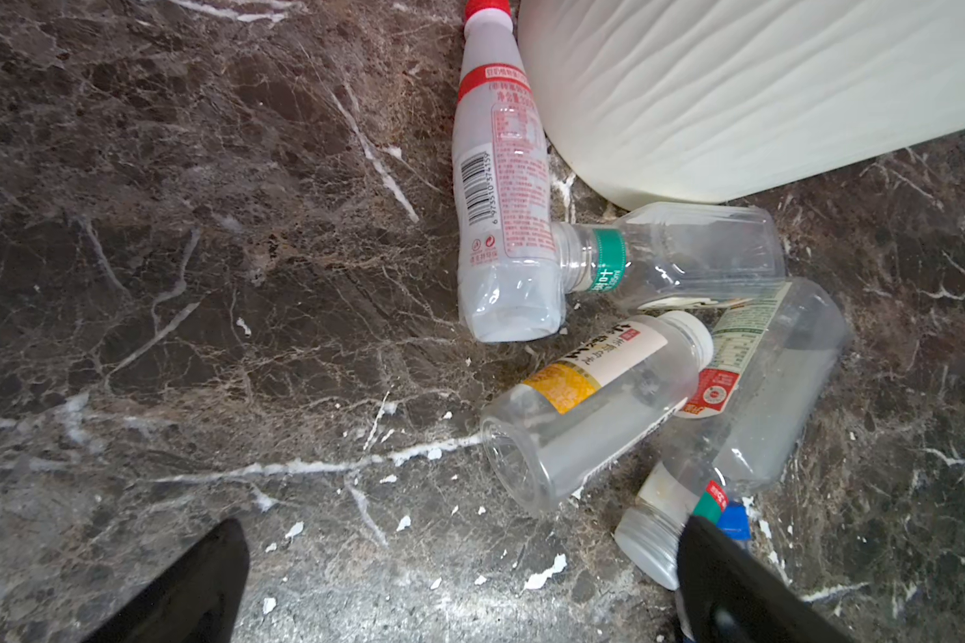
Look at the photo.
left or right from the jaws to the red-capped bottle @ <502, 184> = Right.
forward fingertip travel left to the red-capped bottle @ <502, 184> = 6.3 inches.
the red-capped bottle @ <502, 184> vertical offset from gripper line, end-effector frame = Up 1.3 inches.
